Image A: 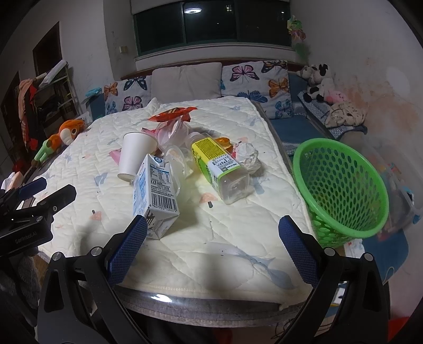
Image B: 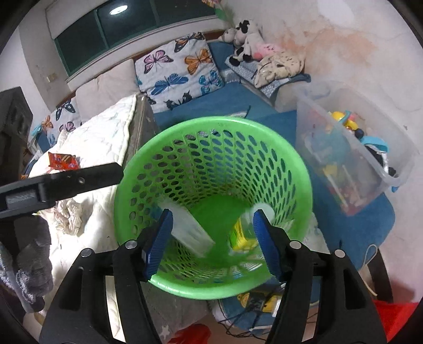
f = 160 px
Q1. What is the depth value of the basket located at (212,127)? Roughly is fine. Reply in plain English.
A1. Somewhere near 28 cm.

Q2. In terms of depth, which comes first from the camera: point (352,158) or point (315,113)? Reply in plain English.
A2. Point (352,158) is in front.

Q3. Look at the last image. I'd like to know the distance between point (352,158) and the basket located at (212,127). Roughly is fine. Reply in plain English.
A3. I get 36 cm.

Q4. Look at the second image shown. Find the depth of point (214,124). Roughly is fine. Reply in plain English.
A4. It's roughly 28 cm from the lens.

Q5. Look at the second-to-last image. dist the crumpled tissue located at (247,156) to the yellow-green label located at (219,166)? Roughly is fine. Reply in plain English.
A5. Just about 5 cm.

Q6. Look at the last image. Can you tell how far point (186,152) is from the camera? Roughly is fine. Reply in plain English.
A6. 31 cm, roughly.

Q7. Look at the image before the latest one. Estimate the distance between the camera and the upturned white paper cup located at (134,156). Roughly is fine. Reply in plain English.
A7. The camera is 26 cm from the upturned white paper cup located at (134,156).

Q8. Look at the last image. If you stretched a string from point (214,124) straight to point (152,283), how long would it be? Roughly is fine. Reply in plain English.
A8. It's about 26 cm.

